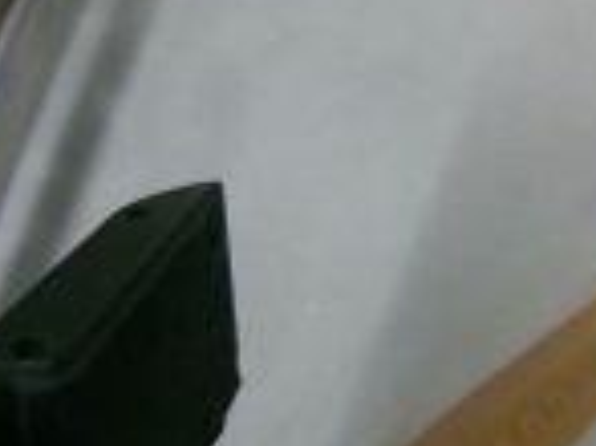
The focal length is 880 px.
[INFO] measured depth of point [281, 395] (millimetres): 156
[INFO] lens-to-point [237, 427] distance (millimetres): 158
[INFO] distant one of point [302, 350], point [34, 334]: point [302, 350]
[INFO] more distant: point [553, 50] or point [143, 338]: point [553, 50]
[INFO] point [326, 208] depth (from camera) (millimetres): 156
